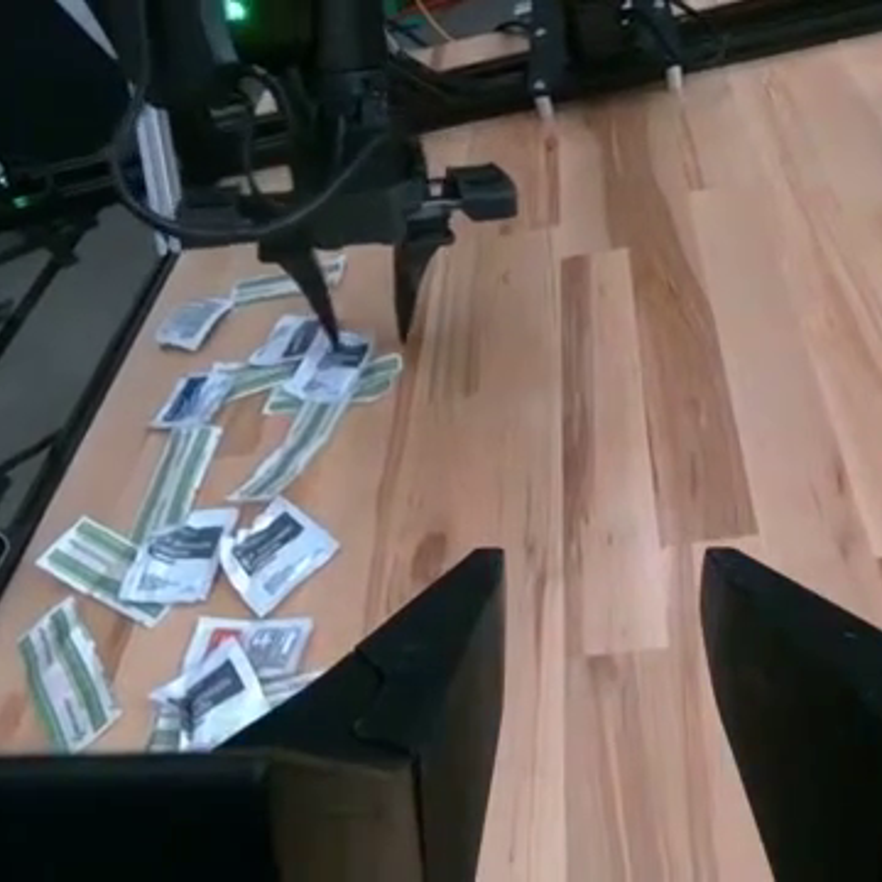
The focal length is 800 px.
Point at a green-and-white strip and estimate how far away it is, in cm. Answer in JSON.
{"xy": [69, 684], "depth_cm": 37.6}
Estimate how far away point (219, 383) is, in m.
0.508
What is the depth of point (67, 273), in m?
2.591
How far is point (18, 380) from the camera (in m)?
2.222
